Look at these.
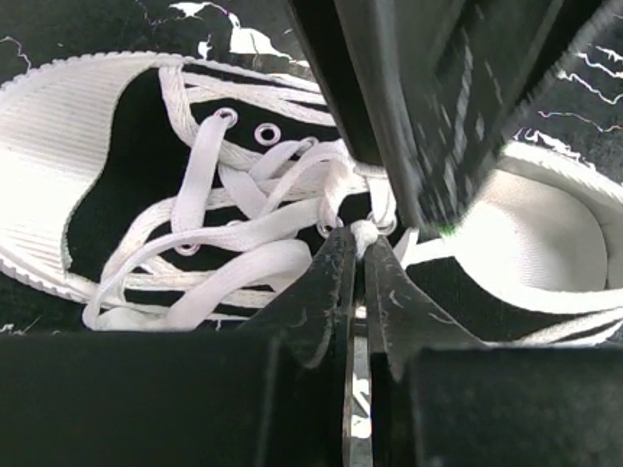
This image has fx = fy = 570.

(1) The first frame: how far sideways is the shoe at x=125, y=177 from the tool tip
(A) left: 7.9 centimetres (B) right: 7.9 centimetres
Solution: A
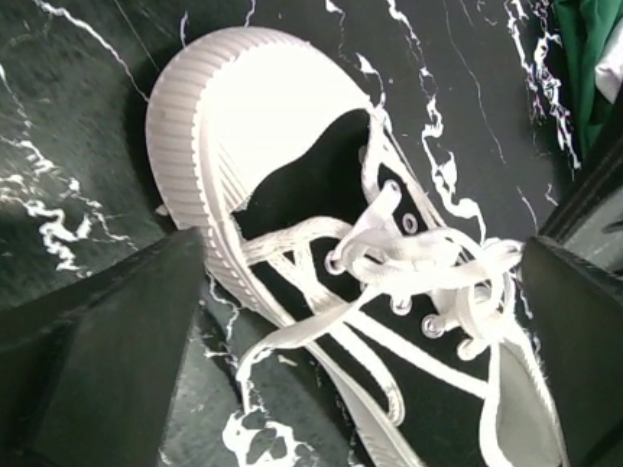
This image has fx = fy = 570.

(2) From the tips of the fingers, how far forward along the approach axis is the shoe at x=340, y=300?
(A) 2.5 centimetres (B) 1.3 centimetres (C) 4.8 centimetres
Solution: B
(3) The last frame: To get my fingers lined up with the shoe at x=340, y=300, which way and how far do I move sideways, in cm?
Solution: Left: 1.0 centimetres
